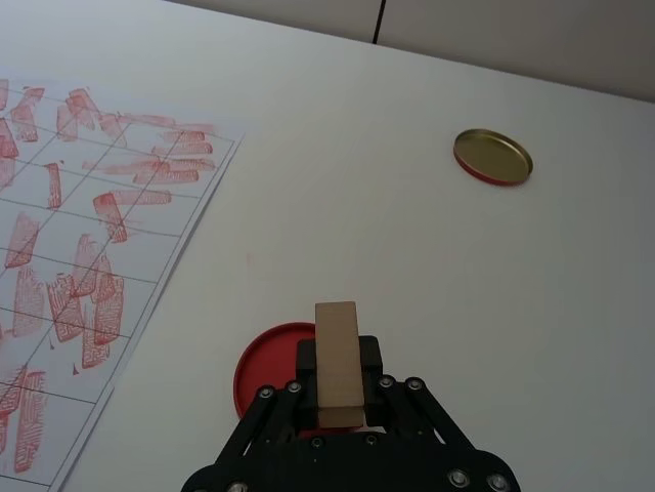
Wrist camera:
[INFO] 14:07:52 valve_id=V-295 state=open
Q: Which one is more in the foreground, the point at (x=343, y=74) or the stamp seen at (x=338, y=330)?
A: The stamp seen at (x=338, y=330).
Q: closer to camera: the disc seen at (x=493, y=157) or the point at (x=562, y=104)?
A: Looks like the disc seen at (x=493, y=157).
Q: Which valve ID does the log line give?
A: Valve V-295
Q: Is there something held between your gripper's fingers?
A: Yes, your view shows a block held between the fingers.
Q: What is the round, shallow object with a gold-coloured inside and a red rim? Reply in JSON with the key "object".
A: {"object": "metal lid"}
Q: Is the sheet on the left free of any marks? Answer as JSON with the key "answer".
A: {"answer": "no"}
